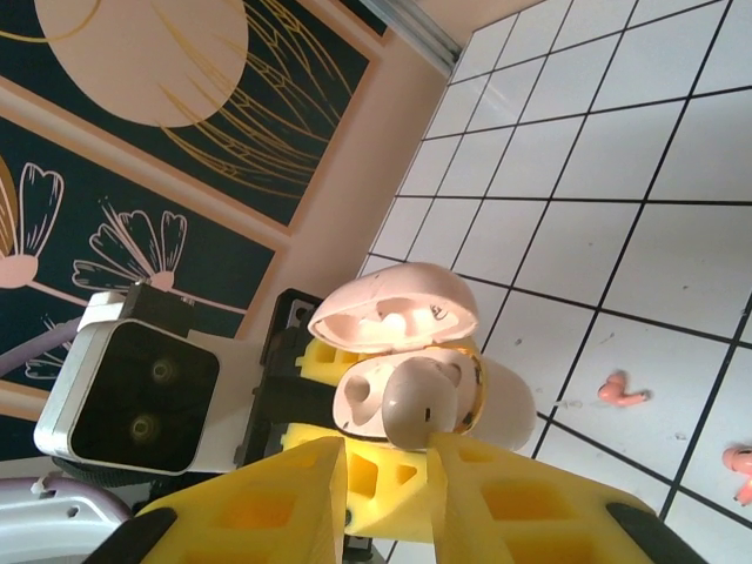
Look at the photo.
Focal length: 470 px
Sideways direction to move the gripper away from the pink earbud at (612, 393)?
Left.
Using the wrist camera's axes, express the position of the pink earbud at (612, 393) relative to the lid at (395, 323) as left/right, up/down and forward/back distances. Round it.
17 centimetres right, then 7 centimetres down, then 22 centimetres forward.
